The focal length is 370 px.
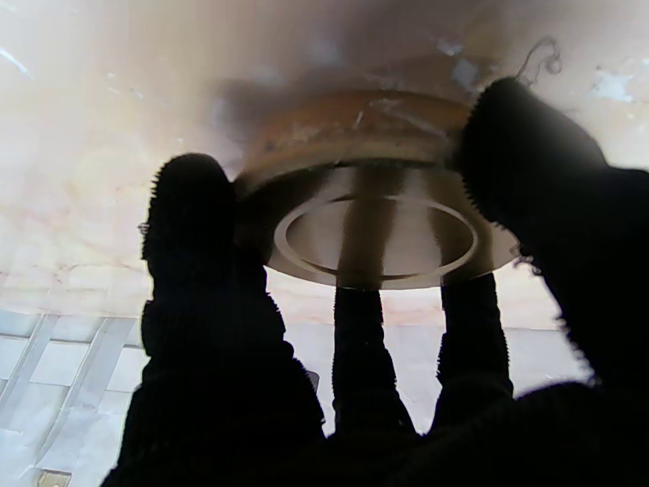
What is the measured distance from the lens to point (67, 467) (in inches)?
15.37

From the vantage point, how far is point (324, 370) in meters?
0.40

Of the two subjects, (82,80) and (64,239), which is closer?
(82,80)

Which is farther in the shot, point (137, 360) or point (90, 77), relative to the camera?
point (137, 360)

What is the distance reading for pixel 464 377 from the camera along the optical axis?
131mm

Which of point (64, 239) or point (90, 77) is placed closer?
point (90, 77)

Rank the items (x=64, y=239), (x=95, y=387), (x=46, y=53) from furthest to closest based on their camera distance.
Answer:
(x=95, y=387)
(x=64, y=239)
(x=46, y=53)

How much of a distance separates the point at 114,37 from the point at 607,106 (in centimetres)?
13.4

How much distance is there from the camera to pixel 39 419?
0.43 meters

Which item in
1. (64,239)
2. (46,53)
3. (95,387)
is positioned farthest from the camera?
(95,387)

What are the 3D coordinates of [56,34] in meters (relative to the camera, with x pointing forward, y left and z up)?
(0.093, 0.066, 0.051)

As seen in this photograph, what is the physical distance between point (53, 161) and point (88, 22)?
79 millimetres

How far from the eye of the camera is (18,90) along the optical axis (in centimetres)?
11.2

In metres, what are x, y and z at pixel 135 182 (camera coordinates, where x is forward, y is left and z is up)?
(0.160, 0.079, 0.025)

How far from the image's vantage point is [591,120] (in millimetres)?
106

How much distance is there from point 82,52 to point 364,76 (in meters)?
0.07

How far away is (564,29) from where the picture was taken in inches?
3.25

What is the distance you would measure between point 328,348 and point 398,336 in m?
0.08

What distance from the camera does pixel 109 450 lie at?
39.6cm

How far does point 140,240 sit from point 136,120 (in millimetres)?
115

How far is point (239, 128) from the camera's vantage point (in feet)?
0.40

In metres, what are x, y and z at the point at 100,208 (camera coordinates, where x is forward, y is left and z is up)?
(0.185, 0.108, 0.017)
